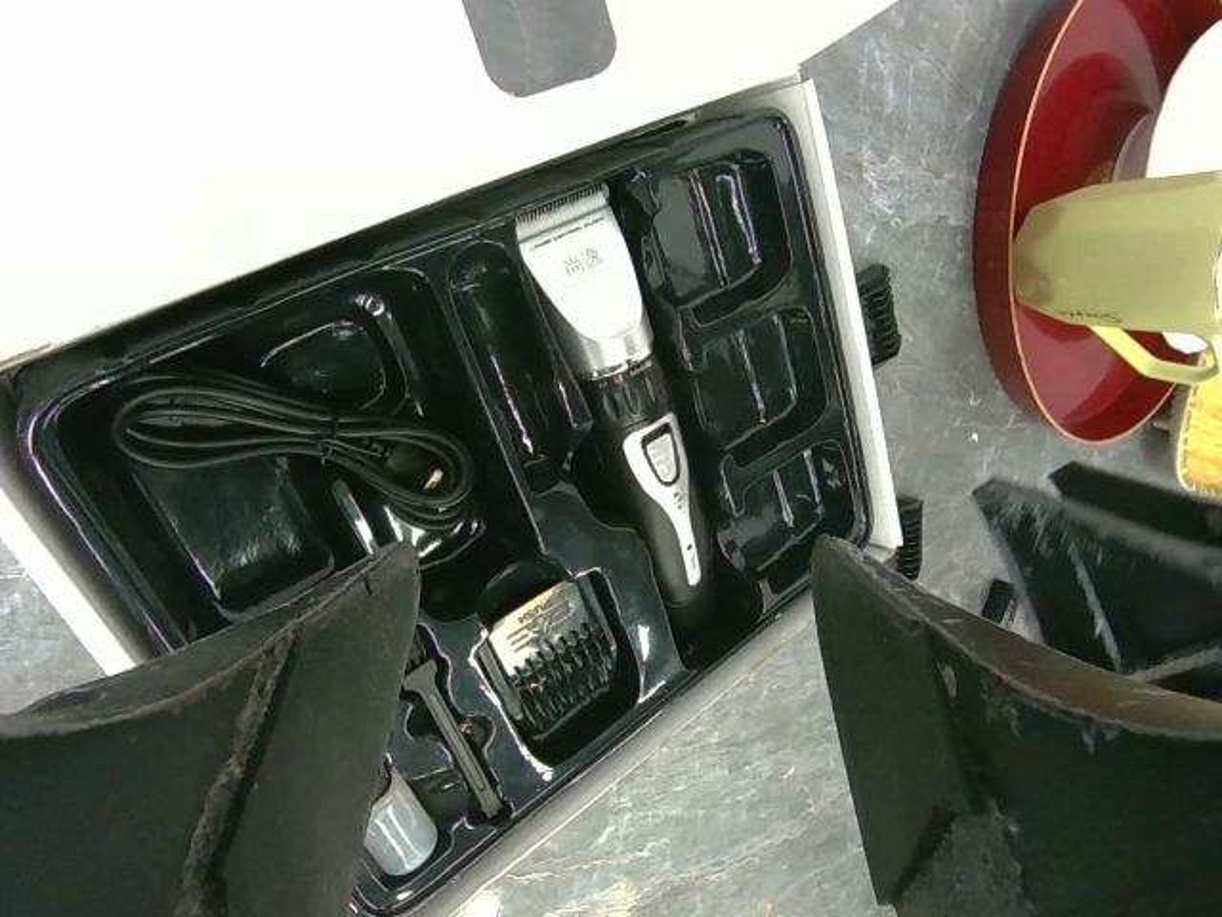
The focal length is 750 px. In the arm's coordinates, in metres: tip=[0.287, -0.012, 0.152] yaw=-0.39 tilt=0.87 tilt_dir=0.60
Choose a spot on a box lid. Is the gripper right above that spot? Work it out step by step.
Box lid: at (193, 144)
Where the gripper would land: (423, 462)
Error right in the picture ≈ -0.061 m
Error up in the picture ≈ 0.086 m
Picture right, in the arm's axes = (cos(yaw), sin(yaw)) = (cos(-0.39), sin(-0.39)) = (0.925, -0.380)
Picture up, in the arm's axes = (-sin(yaw), cos(yaw)) = (0.380, 0.925)
Move = error right · picture right + error up · picture up = -0.061 · (0.925, -0.380) + 0.086 · (0.380, 0.925) = (-0.024, 0.103) m
Goal = tip + move = (0.287, -0.012) + (-0.024, 0.103) = (0.263, 0.091) m
Distance to move = √((-0.024)² + 0.103²) = 0.106 m
Lined up (within 0.02 m)? 0.106 ≥ 0.02, so no
